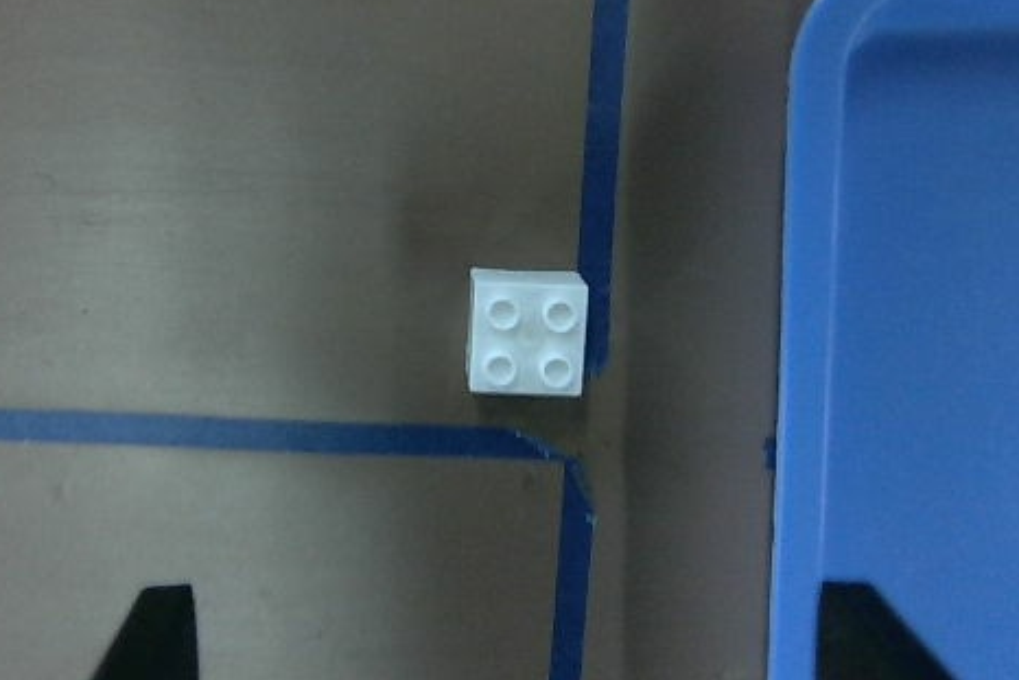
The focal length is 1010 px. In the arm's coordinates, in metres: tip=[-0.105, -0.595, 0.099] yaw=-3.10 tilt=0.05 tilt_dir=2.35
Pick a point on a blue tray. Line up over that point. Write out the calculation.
Blue tray: pixel (954, 436)
Where the gripper would land: (465, 385)
Offset right in the image ≈ 0.133 m
Offset up in the image ≈ -0.015 m
Image right, in the arm's axes = (cos(yaw), sin(yaw)) = (cos(-3.10), sin(-3.10)) = (-0.999, -0.042)
Image up, in the arm's axes = (-sin(yaw), cos(yaw)) = (0.042, -0.999)
Move = offset right * image right + offset up * image up = 0.133 * (-0.999, -0.042) + (-0.015) * (0.042, -0.999) = (-0.133, 0.009) m
Goal = tip + move = (-0.105, -0.595) + (-0.133, 0.009) = (-0.238, -0.586) m
Distance to move = sqrt((-0.133)^2 + 0.009^2) = 0.133 m
Lined up before the move (within 0.02 m)? 0.133 >= 0.02, so no
